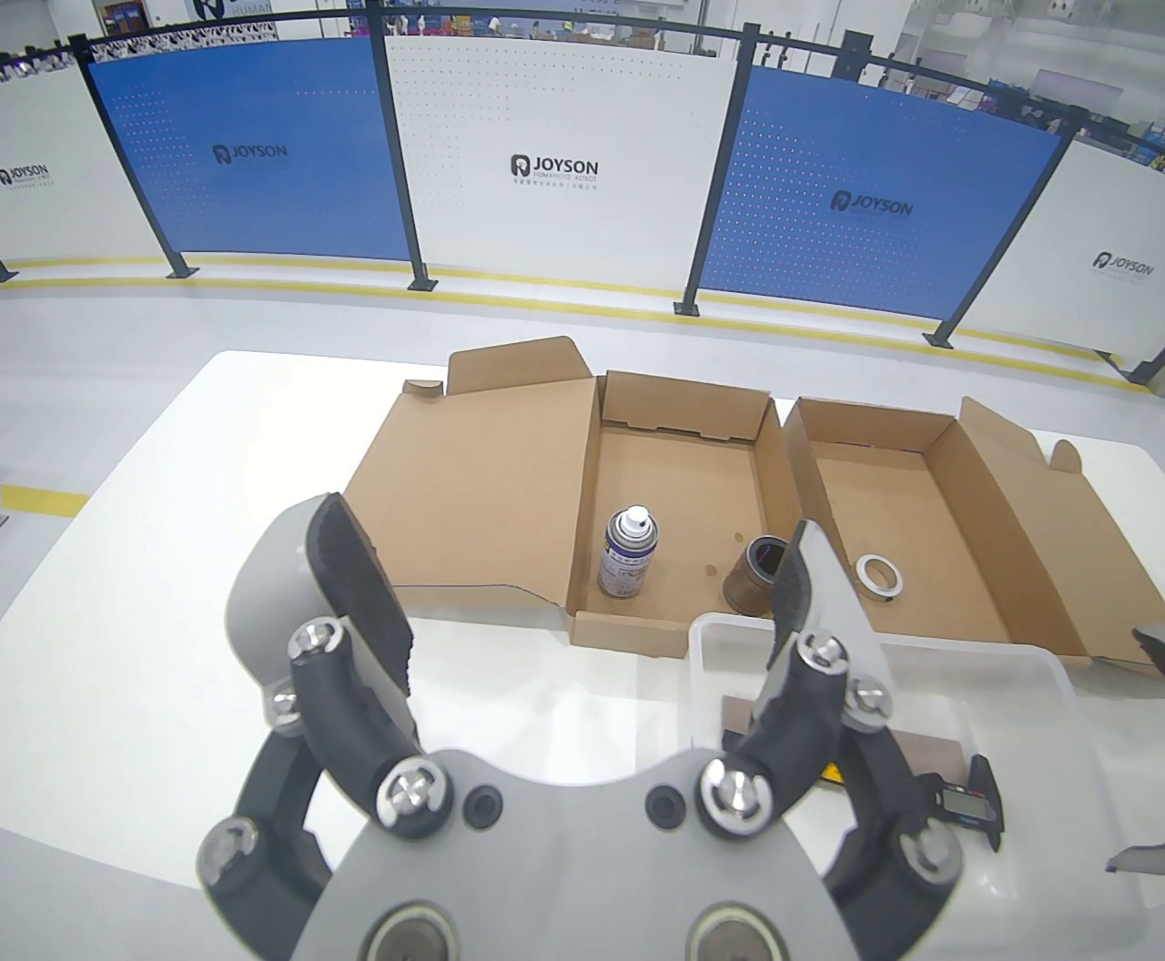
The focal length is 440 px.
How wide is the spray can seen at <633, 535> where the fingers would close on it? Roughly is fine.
4 cm.
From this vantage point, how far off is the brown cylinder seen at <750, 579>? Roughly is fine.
38 cm.
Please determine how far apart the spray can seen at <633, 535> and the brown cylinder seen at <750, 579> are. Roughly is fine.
12 cm.
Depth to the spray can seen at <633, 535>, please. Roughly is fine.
35 cm.
